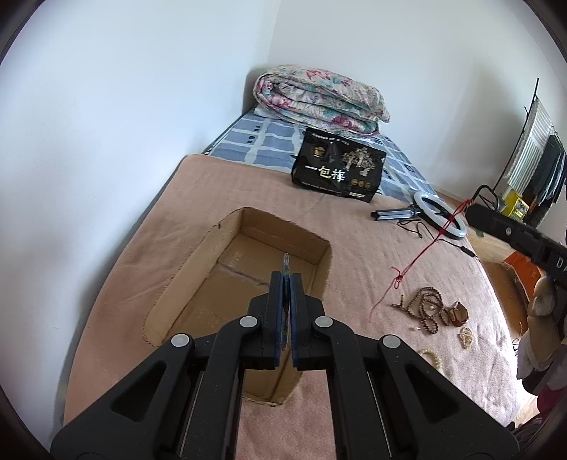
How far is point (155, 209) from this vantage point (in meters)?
0.39

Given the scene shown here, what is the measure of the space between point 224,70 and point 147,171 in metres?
0.49

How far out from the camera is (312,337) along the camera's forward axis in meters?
0.07

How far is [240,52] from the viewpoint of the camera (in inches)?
26.68

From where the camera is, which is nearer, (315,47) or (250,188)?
(250,188)

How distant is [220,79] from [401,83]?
1378 millimetres

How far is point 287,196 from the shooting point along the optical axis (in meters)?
0.52

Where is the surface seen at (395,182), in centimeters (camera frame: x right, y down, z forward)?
(45.9, -16.9, 80.9)

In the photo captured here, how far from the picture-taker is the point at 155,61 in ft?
0.84

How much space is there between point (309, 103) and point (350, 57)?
25.47 inches

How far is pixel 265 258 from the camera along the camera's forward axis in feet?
1.18

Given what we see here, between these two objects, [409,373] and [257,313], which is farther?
[257,313]

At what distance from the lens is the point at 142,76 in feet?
0.80

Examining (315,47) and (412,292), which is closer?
(412,292)

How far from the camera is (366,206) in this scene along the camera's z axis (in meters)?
0.57

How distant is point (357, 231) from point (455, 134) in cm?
182.2

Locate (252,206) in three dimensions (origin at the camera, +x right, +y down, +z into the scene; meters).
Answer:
(-0.067, -0.036, 0.467)

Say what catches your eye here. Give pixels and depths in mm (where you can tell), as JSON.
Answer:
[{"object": "pink blanket", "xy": [248, 190], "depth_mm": 503}, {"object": "ring light", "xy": [439, 212]}, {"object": "cardboard box", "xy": [198, 268], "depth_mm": 285}, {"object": "red-strapped watch", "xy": [457, 312], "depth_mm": 343}, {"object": "folded floral quilt", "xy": [319, 96], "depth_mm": 977}, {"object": "black snack bag", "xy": [339, 171], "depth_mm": 539}]
